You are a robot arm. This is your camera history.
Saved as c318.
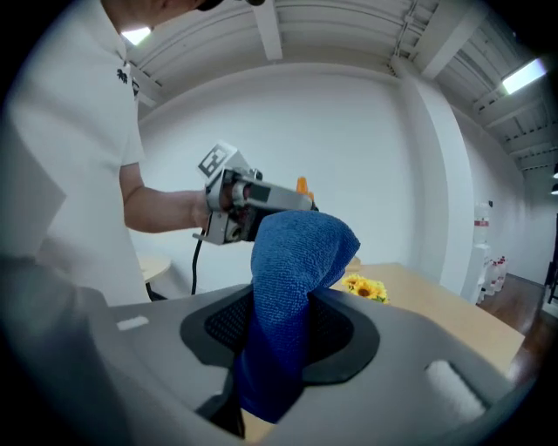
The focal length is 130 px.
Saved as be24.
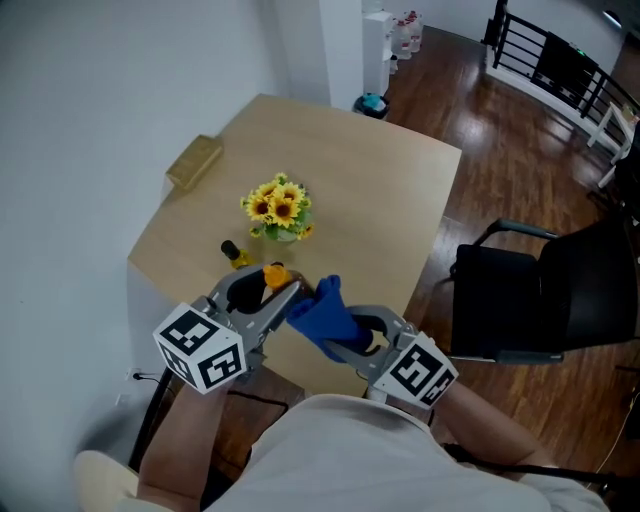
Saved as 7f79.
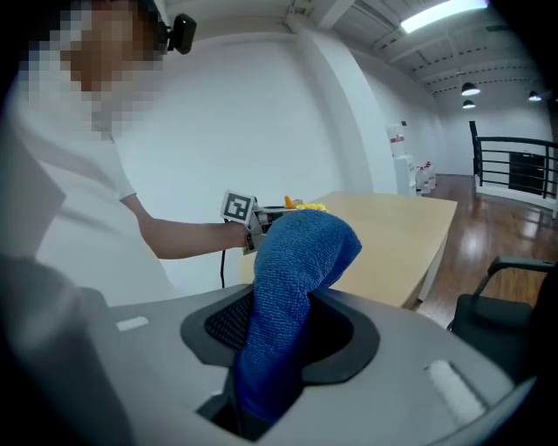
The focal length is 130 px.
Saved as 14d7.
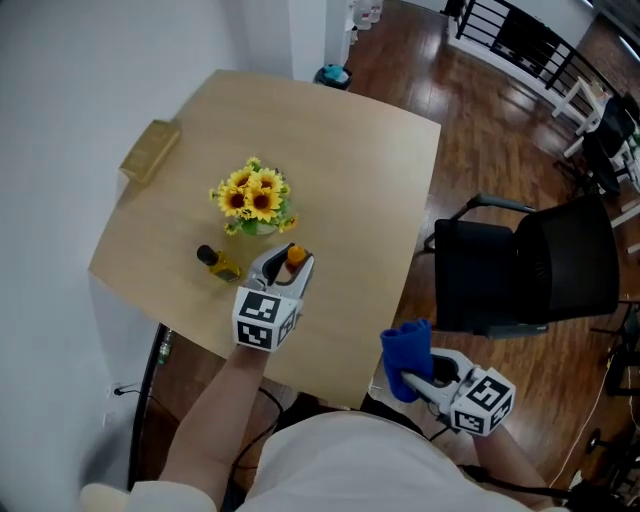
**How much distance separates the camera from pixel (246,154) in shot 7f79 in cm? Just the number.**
94.4

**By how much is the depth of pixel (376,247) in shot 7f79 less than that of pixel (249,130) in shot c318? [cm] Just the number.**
55.7

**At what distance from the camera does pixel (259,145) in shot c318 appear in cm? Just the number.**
95.7

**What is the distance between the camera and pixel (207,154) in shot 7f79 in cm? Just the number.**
85.0

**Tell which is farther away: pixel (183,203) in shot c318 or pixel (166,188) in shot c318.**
pixel (166,188) in shot c318

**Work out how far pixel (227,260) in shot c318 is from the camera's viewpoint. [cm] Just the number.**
103.3

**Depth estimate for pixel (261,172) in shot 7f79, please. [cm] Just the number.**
101.3

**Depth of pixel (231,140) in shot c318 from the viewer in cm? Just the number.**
98.4

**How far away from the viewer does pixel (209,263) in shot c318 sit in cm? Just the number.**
105.9

